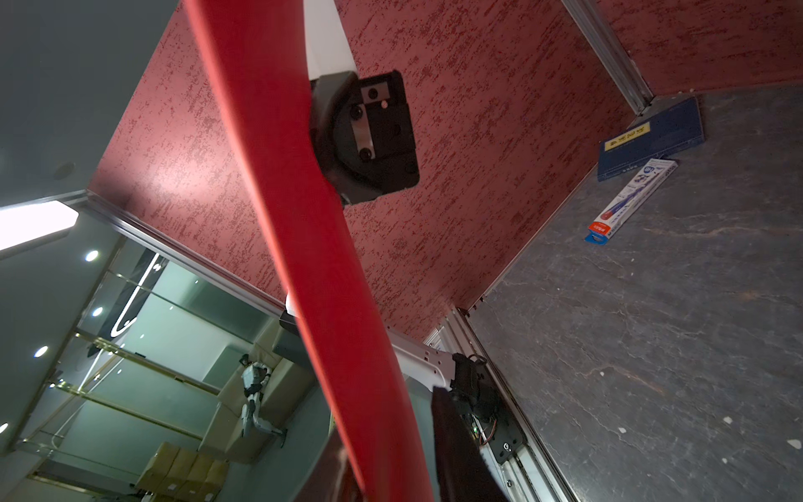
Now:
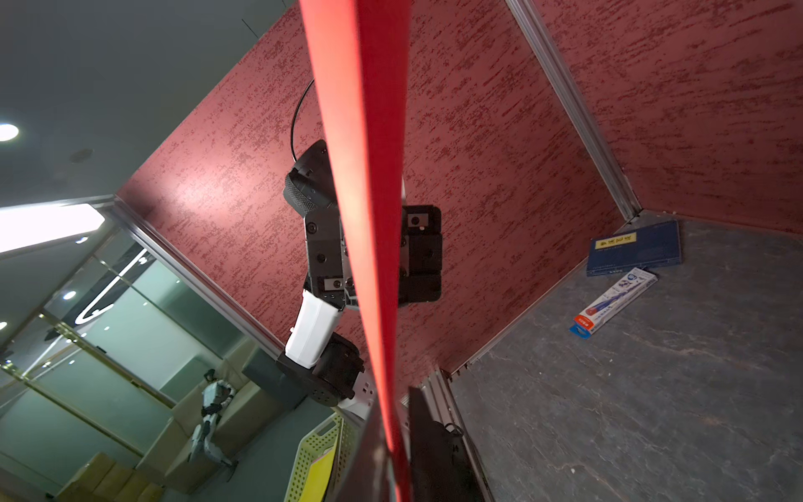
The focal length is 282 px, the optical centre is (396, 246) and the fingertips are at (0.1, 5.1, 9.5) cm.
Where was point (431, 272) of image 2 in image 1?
[403, 153]
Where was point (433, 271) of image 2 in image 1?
[405, 152]
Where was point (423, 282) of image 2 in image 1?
[395, 165]
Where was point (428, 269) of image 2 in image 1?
[399, 150]
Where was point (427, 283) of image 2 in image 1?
[400, 164]
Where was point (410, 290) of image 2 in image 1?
[382, 178]
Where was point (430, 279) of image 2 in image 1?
[402, 160]
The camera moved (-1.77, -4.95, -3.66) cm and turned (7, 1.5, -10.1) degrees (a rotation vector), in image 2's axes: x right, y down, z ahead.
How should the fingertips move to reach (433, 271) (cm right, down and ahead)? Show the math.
In image 1: (405, 152)
Lens distortion: small, but non-square pixels can throw off triangulation
Estimated depth ≈ 21.8 cm
Right of the camera = (x - centre x) · depth / focal length = (433 - 396) · 21.8 / 282 = 2.9 cm
Down from the camera = (y - centre y) · depth / focal length = (271 - 246) · 21.8 / 282 = 1.9 cm
From the fingertips = (right, down, depth) - fingertips = (2.9, 1.9, 21.8) - (0.1, 5.1, 9.5) = (2.8, -3.2, 12.3) cm
Would the fingertips close on that exact spot? no
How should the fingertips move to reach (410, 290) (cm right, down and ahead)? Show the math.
In image 1: (382, 178)
Lens distortion: small, but non-square pixels can throw off triangulation
Estimated depth ≈ 20.9 cm
Right of the camera ≈ 1.0 cm
Down from the camera ≈ 3.1 cm
From the fingertips = (right, down, depth) - fingertips = (1.0, 3.1, 20.9) - (0.1, 5.1, 9.5) = (0.9, -2.0, 11.4) cm
Would the fingertips close on that exact spot? no
